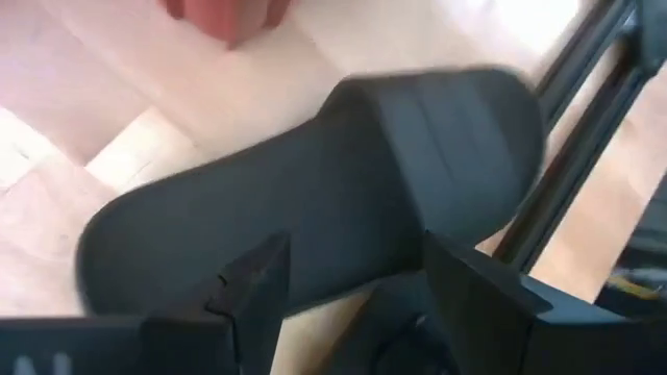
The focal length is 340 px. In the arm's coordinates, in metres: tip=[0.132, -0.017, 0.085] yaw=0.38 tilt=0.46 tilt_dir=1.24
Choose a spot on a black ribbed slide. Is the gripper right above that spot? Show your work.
Black ribbed slide: pixel (312, 208)
Where the gripper would land: (313, 220)
Offset right in the picture ≈ -0.001 m
Offset up in the picture ≈ 0.006 m
Picture right, in the arm's axes = (cos(yaw), sin(yaw)) = (cos(0.38), sin(0.38)) = (0.929, 0.371)
Picture up, in the arm's axes = (-sin(yaw), cos(yaw)) = (-0.371, 0.929)
Move = offset right · picture right + offset up · picture up = -0.001 · (0.929, 0.371) + 0.006 · (-0.371, 0.929) = (-0.003, 0.005) m
New position = tip + move = (0.132, -0.017) + (-0.003, 0.005) = (0.129, -0.012) m
Distance to move = √((-0.003)² + 0.005²) = 0.006 m
Lined up (within 0.02 m)? 0.006 < 0.02, so yes
